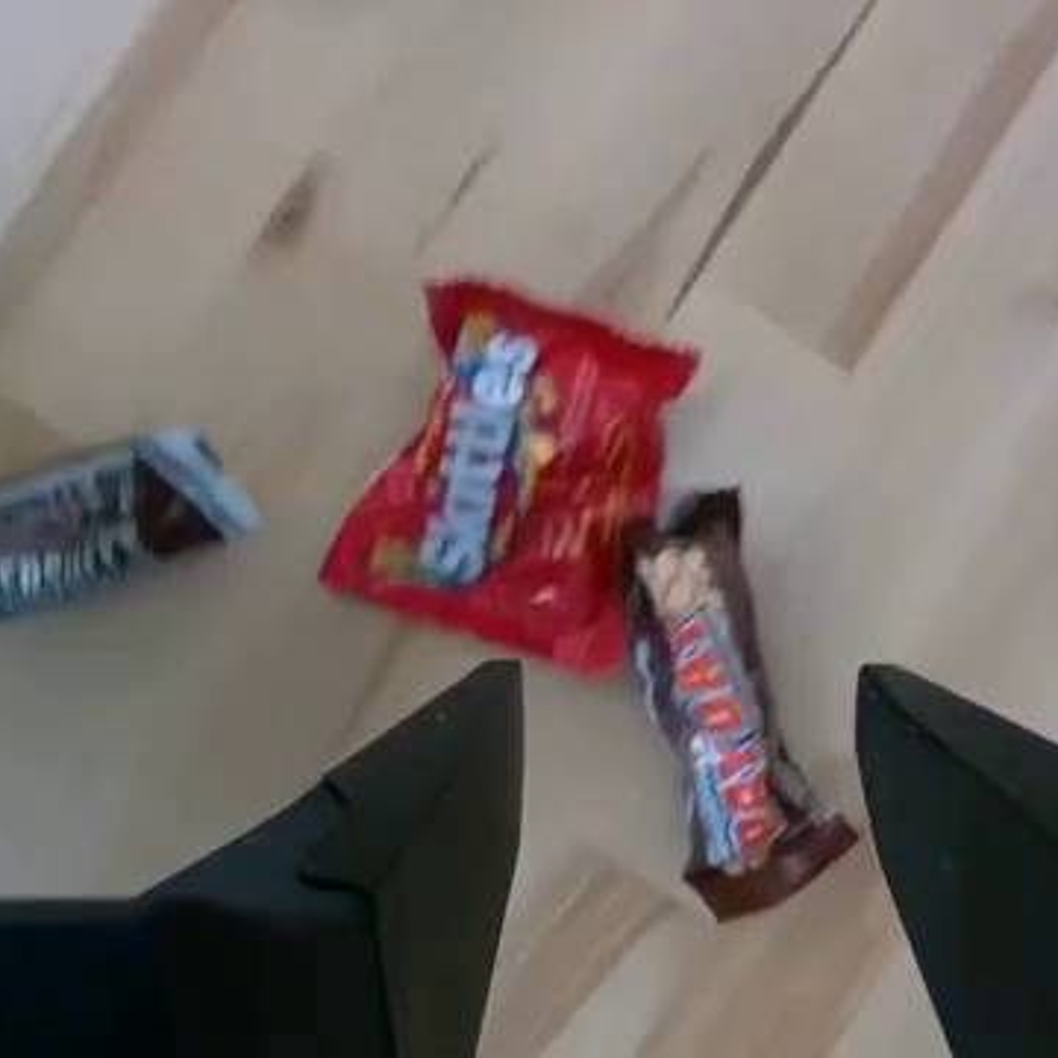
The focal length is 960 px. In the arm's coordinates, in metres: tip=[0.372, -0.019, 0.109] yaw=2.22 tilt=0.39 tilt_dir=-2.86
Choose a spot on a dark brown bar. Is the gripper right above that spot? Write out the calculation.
Dark brown bar: pixel (721, 706)
Spot straight below the gripper: (586, 629)
Error right in the picture ≈ 0.025 m
Error up in the picture ≈ -0.015 m
Picture right, in the arm's axes = (cos(yaw), sin(yaw)) = (cos(2.22), sin(2.22)) = (-0.605, 0.797)
Picture up, in the arm's axes = (-sin(yaw), cos(yaw)) = (-0.797, -0.605)
Move = error right * picture right + error up * picture up = 0.025 * (-0.605, 0.797) + (-0.015) * (-0.797, -0.605) = (-0.003, 0.029) m
New position = tip + move = (0.372, -0.019) + (-0.003, 0.029) = (0.369, 0.010) m
Distance to move = sqrt((-0.003)^2 + 0.029^2) = 0.029 m
Lined up (within 0.02 m)? 0.029 >= 0.02, so no
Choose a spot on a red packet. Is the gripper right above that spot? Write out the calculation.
Red packet: pixel (492, 468)
Spot straight below the gripper: (586, 629)
Error right in the picture ≈ -0.022 m
Error up in the picture ≈ 0.036 m
Picture right, in the arm's axes = (cos(yaw), sin(yaw)) = (cos(2.22), sin(2.22)) = (-0.605, 0.797)
Picture up, in the arm's axes = (-sin(yaw), cos(yaw)) = (-0.797, -0.605)
Move = error right * picture right + error up * picture up = -0.022 * (-0.605, 0.797) + 0.036 * (-0.797, -0.605) = (-0.015, -0.039) m
New position = tip + move = (0.372, -0.019) + (-0.015, -0.039) = (0.357, -0.058) m
Distance to move = sqrt((-0.015)^2 + (-0.039)^2) = 0.042 m
Lined up (within 0.02 m)? 0.042 >= 0.02, so no
